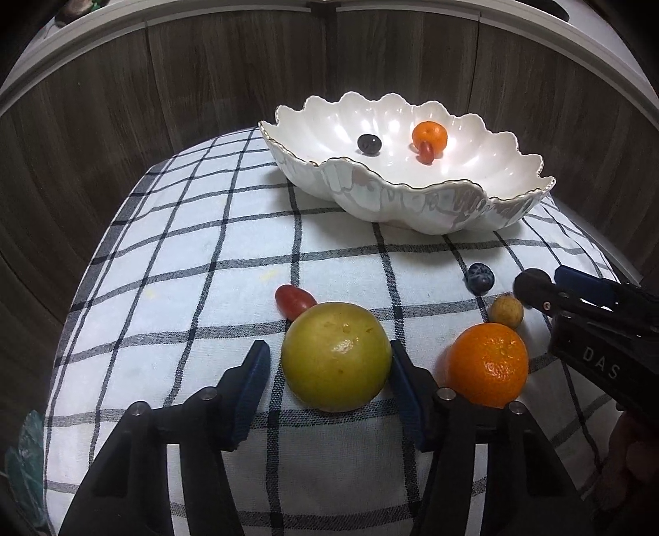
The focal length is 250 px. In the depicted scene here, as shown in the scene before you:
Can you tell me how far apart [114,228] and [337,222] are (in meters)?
0.241

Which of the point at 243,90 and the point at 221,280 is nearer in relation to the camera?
the point at 221,280

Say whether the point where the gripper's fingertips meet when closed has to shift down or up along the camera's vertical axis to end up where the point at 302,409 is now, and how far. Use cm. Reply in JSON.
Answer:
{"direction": "down", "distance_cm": 2.6}

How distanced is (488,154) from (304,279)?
0.273 m

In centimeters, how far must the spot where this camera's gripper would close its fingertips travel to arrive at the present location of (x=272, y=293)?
4.9

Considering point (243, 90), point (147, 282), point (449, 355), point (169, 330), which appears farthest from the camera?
point (243, 90)

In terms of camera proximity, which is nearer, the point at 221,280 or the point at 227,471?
the point at 227,471

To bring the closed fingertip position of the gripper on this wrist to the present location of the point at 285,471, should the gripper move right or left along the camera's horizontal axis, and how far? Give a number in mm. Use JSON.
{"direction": "left", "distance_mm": 18}

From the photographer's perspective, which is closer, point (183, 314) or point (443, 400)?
point (443, 400)

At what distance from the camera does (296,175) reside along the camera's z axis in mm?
164

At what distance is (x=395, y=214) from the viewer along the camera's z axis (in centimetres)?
14.9

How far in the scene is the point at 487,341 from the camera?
9.4 cm

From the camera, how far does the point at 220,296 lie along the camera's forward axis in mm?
153

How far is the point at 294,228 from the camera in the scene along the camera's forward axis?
194 millimetres

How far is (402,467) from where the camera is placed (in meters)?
0.088

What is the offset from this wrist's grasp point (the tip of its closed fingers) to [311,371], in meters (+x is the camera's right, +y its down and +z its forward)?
(-0.005, -0.002, -0.043)

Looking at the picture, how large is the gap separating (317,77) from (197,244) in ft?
1.985

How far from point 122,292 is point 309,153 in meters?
0.224

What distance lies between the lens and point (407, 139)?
0.291 metres

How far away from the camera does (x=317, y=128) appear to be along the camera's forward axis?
265 mm

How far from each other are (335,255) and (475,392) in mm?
125

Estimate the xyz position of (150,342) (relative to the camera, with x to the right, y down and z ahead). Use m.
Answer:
(-0.111, 0.039, 0.128)

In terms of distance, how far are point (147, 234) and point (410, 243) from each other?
9.23 inches

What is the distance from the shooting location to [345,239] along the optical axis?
18.6 centimetres

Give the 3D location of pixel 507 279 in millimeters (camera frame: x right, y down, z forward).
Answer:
(139, -1, 158)

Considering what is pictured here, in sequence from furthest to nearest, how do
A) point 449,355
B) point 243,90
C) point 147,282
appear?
point 243,90 → point 147,282 → point 449,355

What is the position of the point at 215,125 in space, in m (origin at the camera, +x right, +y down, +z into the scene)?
(-0.223, -0.311, 0.405)
